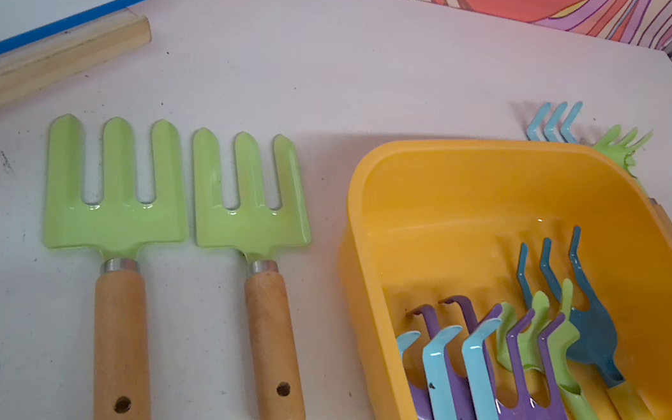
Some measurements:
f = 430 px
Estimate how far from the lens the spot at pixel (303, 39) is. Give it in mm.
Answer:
387 mm
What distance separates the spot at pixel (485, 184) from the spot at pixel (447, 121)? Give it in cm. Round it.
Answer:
11 cm
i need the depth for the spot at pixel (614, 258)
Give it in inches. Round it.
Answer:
13 in
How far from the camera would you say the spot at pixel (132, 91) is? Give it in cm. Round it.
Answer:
30 cm
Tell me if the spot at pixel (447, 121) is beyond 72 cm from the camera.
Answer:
no
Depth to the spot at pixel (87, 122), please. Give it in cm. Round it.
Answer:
28 cm
